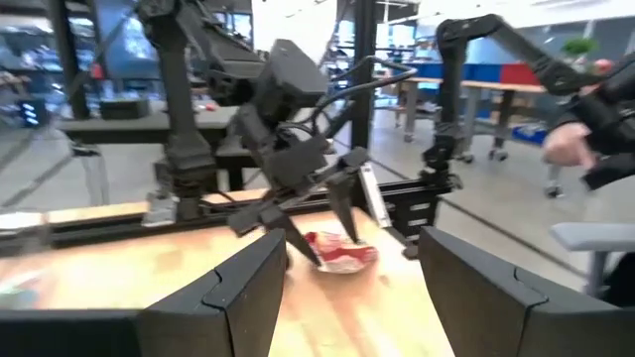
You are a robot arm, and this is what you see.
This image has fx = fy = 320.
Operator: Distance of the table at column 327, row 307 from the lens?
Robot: Estimated at 42.9 centimeters.
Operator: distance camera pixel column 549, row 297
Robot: About 6.0 centimeters.
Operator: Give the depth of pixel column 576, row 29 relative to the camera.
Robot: It's about 383.4 centimeters away.
